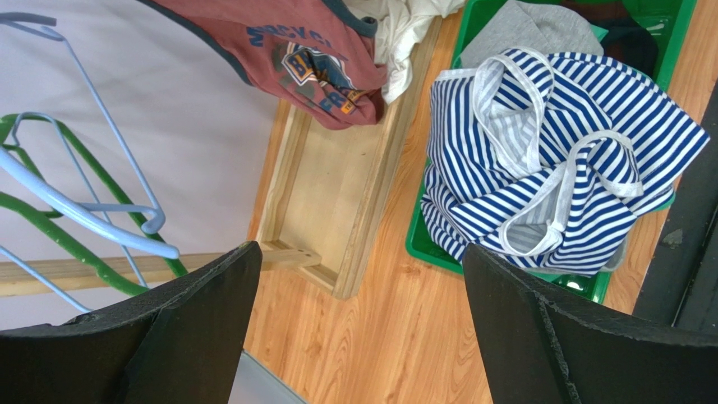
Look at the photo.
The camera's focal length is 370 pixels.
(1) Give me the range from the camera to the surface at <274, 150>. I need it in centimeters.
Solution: 80.0 cm
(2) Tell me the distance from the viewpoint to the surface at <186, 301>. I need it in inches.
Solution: 3.4 in
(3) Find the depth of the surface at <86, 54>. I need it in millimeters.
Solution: 523 mm
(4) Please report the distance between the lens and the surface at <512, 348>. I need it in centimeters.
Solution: 10.0 cm
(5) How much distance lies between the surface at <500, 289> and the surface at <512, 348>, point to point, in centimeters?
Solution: 1.7 cm
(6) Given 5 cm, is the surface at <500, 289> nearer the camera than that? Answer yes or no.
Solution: No
